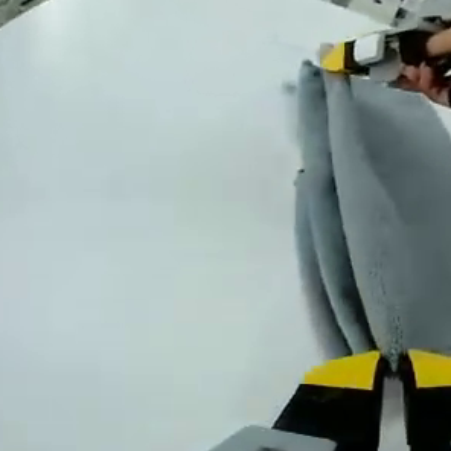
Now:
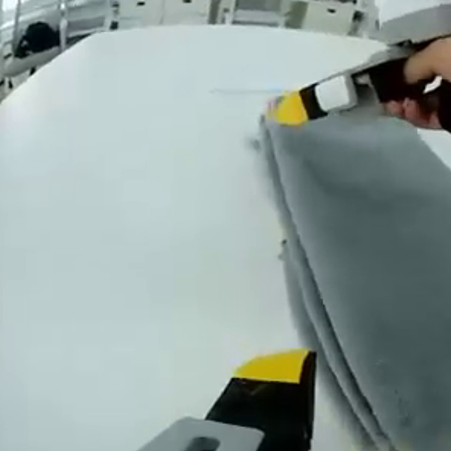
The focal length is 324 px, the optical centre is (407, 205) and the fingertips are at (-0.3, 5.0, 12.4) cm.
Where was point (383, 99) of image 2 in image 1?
[404, 62]
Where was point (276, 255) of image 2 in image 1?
[292, 182]
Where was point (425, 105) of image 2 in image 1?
[440, 81]
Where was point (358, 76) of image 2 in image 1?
[390, 39]
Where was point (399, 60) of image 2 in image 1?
[427, 32]
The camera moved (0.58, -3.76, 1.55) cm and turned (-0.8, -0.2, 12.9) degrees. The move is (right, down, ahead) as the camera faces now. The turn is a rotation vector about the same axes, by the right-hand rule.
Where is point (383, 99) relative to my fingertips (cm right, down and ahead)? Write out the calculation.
Same point in image 1: (404, 62)
Lens distortion: too large to triangulate
Depth ≈ 22.1 cm
Right of the camera ≈ -1.7 cm
Down from the camera ≈ -7.5 cm
Offset = (right, down, depth) − fingertips = (-1.7, -7.5, 22.1) − (-0.3, 5.0, 12.4) = (-1.4, -12.5, 9.7) cm
If I closed now, would that point be between the fingertips? no
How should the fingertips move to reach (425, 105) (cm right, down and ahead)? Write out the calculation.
Same point in image 1: (440, 81)
Lens distortion: too large to triangulate
Depth ≈ 22.4 cm
Right of the camera ≈ 1.3 cm
Down from the camera ≈ -7.1 cm
Offset = (right, down, depth) − fingertips = (1.3, -7.1, 22.4) − (-0.3, 5.0, 12.4) = (1.6, -12.1, 10.0) cm
If I closed now, would that point be between the fingertips? no
